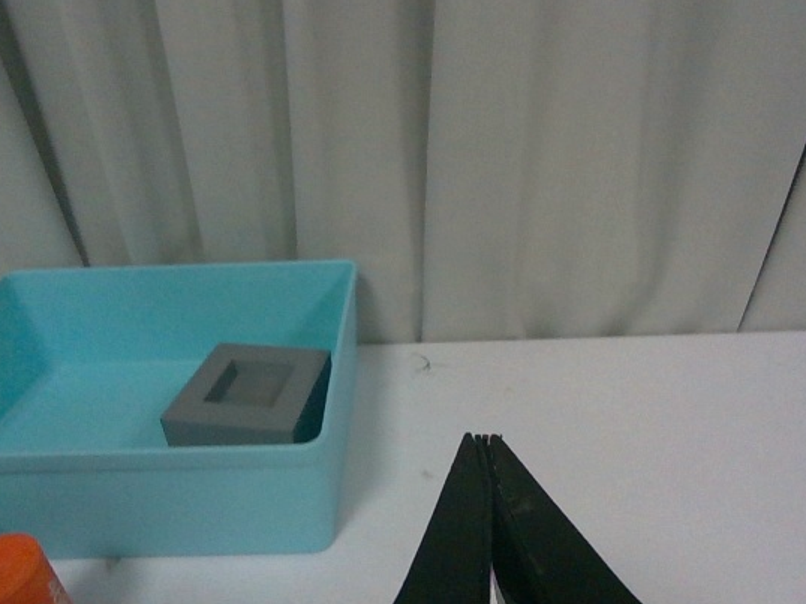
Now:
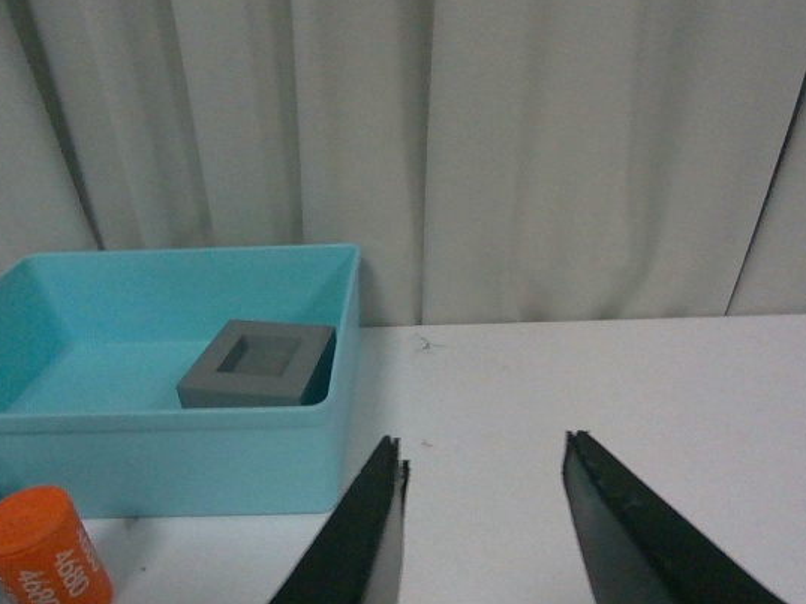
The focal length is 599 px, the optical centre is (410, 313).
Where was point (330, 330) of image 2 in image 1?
[325, 355]
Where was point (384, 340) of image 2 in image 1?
[382, 359]
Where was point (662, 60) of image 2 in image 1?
[675, 66]
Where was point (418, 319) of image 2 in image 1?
[418, 337]
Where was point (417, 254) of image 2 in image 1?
[416, 269]
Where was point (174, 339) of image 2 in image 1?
[163, 358]
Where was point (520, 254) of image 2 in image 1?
[525, 268]
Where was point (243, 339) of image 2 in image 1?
[232, 365]
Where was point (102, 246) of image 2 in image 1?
[87, 261]
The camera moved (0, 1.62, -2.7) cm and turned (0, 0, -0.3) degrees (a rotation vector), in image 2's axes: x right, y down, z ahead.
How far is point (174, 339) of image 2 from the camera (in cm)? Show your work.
In image 1: (163, 358)
Lens distortion: small
Without the rotation = (163, 358) rotated by (0, 0, 0.3) degrees = (163, 357)
Shift in y = 357 - 339 = 18 px
Pixels from centre = 357 - 313 = 44 px
Depth = (focal length * move down - pixels from centre * move ahead) / shift = (599 * 1.62 - 44 * (-2.7)) / 18 = (970.38 - (-118.8)) / 18 = 1089.18 / 18 = 60.5 cm
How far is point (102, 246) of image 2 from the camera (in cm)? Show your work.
In image 1: (87, 261)
Lens distortion: small
Without the rotation = (87, 261) rotated by (0, 0, 0.3) degrees = (87, 259)
Shift in x = 87 - 102 = -15 px
Pixels from centre = 87 - 410 = -323 px
Depth = (focal length * move right - pixels from centre * move ahead) / shift = (599 * 0 - (-323) * (-2.7)) / (-15) = (0 - 872.1) / (-15) = -872.1 / (-15) = 58.1 cm
